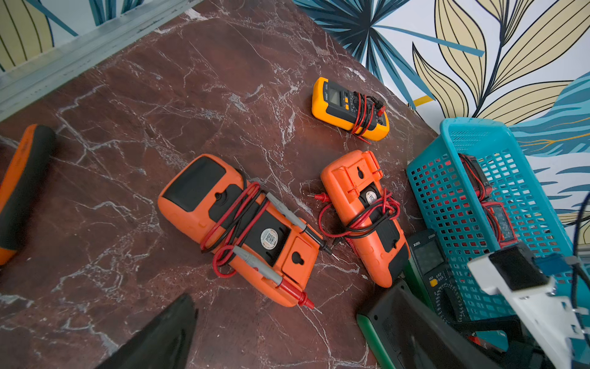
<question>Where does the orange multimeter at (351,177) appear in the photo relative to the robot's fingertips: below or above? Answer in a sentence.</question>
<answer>The orange multimeter at (351,177) appears above the robot's fingertips in the photo.</answer>
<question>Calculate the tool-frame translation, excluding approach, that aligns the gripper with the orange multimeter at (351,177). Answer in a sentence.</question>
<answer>Aligning the claw with the orange multimeter at (351,177) in the end effector's frame takes 73 millimeters right and 26 millimeters down.</answer>
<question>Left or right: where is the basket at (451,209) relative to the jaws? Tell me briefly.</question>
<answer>Right, no doubt.</answer>
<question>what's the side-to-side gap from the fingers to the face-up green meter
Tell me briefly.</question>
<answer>Maybe 205 millimeters right.</answer>
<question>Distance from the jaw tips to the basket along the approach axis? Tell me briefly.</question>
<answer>211 millimeters along the approach axis.</answer>
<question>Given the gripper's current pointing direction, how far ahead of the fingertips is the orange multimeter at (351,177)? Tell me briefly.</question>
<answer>177 millimeters forward.</answer>
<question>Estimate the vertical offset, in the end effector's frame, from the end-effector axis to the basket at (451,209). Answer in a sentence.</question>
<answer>For the arm to point straight at the basket at (451,209), its up/down shift in the gripper's own frame is 94 millimeters down.</answer>
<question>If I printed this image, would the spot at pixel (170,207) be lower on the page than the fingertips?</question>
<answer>No.</answer>
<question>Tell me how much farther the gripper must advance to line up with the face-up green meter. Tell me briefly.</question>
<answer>161 millimeters or so.</answer>
